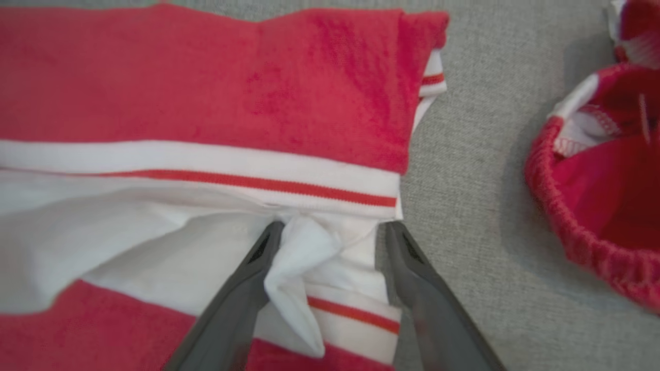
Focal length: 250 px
Which is nearer to the camera, would you say: the spot at (559, 35) or the spot at (573, 231)? Answer: the spot at (573, 231)
Tell me the distance between the spot at (573, 231) and the spot at (559, 35). Answer: 0.102 m
What's the depth of the spot at (476, 49) in this frame? Answer: 0.107 m
Give an estimate of the distance between the spot at (517, 43) and the spot at (476, 49). Answer: 0.022 m
how far is it the spot at (435, 138) to the spot at (463, 27) Answer: 0.055 m
What's the depth of the spot at (517, 43) in this frame? Answer: 0.109 m
Is the spot at (556, 94) out past 0.044 m from the camera? Yes or no? Answer: yes
